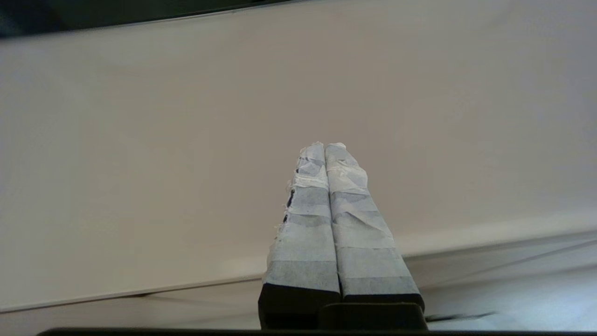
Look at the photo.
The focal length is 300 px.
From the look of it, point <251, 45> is 29.4 cm from the camera.
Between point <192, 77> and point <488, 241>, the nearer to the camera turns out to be point <488, 241>.
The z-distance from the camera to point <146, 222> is 21.9 cm.
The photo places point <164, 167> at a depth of 23.8 cm.
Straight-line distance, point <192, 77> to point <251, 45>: 6.6 cm.
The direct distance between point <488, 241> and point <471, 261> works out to 2.1 cm.
